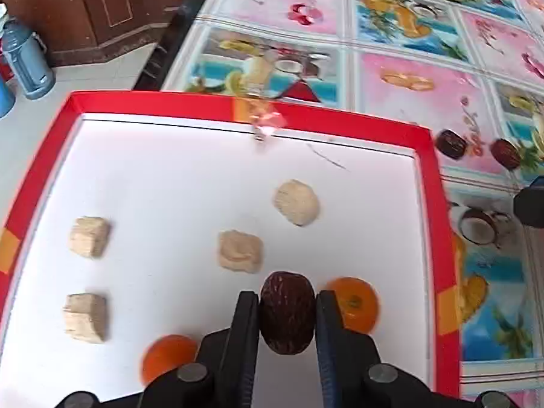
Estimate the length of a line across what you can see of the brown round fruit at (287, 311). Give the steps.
Real size ≈ 2.7 cm
Opposite edges: (287, 271), (287, 354)
Size in the image = 354 − 271 = 83 px
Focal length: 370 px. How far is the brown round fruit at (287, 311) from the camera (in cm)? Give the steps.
Depth = focal length × real size / size in the image = 370 × 2.7 / 83 = 12.0 cm
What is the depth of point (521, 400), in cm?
17.8
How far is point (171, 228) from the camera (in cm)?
21.4
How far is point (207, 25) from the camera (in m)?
0.321
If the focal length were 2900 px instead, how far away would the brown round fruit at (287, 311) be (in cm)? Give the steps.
Depth = focal length × real size / size in the image = 2900 × 2.7 / 83 = 94.3 cm
